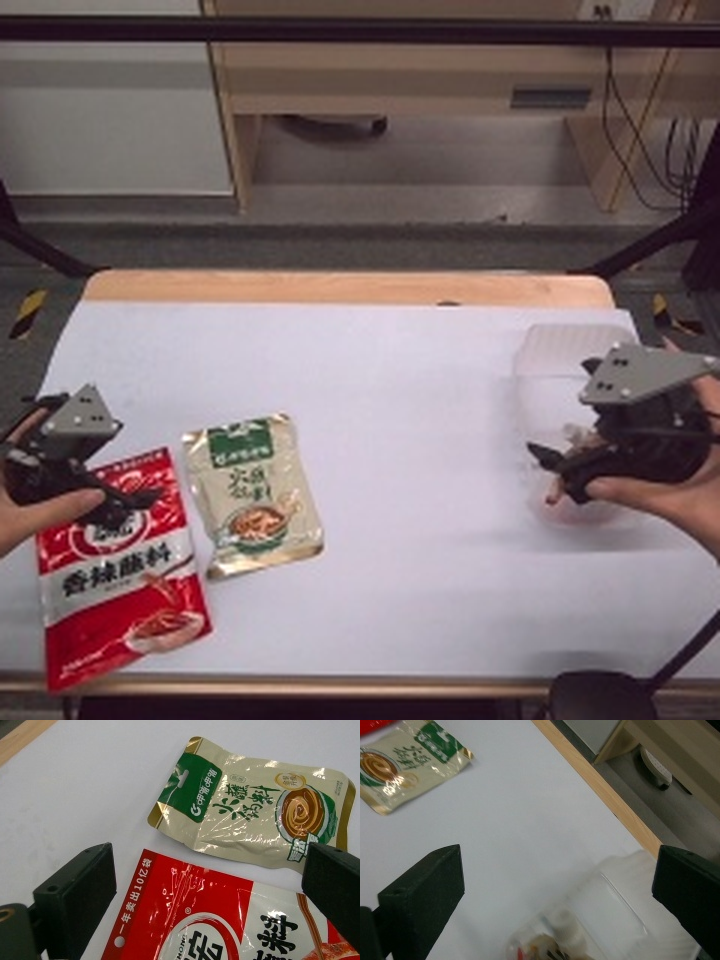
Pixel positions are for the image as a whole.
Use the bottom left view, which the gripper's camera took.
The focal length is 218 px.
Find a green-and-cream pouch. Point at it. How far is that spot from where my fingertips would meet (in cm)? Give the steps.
Where the fingertips would meet: pixel (203, 854), depth ≈ 11.4 cm
Green-and-cream pouch: pixel (252, 814), depth ≈ 20.7 cm
Forward = object depth - fingertip depth = 20.7 - 11.4 = 9.3 cm
Right of the fingertips ≈ 5.5 cm
Down from the fingertips ≈ -3.2 cm
Distance = √(forward² + right² + down²) = √(9.3² + 5.5² + (-3.2)²) = 11.3 cm
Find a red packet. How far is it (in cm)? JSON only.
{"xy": [213, 919], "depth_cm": 18.0}
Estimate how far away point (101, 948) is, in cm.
18.8
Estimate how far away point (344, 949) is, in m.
0.154
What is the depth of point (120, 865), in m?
0.216
